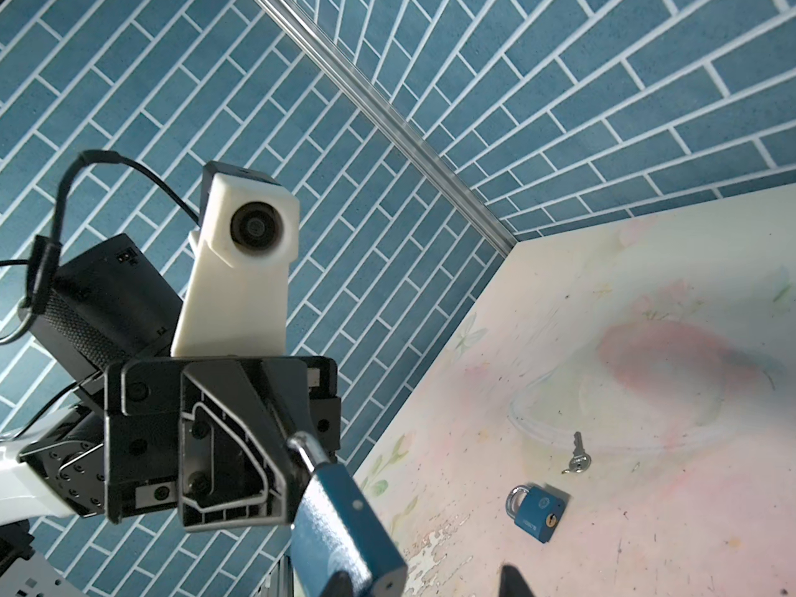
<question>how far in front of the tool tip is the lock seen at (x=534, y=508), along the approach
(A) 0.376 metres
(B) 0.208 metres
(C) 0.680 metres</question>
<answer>B</answer>
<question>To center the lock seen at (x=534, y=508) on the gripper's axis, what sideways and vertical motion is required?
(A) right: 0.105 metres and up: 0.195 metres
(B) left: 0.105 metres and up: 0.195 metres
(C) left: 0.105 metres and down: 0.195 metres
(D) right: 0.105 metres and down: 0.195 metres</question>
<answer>D</answer>
